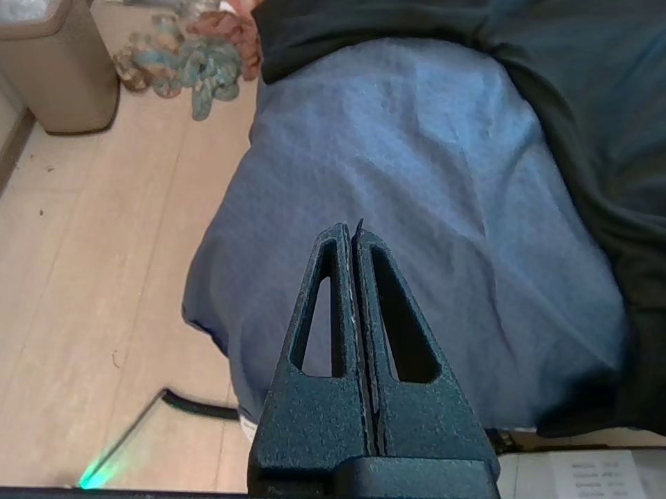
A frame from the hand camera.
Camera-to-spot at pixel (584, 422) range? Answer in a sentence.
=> The spot at pixel (584, 422) is at a depth of 371 mm.
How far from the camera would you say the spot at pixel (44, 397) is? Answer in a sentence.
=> The camera is separated from the spot at pixel (44, 397) by 773 mm.
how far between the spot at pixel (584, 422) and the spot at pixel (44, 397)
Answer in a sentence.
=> Measured in 3D, the distance from the spot at pixel (584, 422) to the spot at pixel (44, 397) is 833 mm.
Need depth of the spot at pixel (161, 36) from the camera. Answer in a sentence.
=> The spot at pixel (161, 36) has a depth from the camera of 1101 mm.
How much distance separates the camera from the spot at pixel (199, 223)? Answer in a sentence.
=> From the lens, the spot at pixel (199, 223) is about 945 mm away.
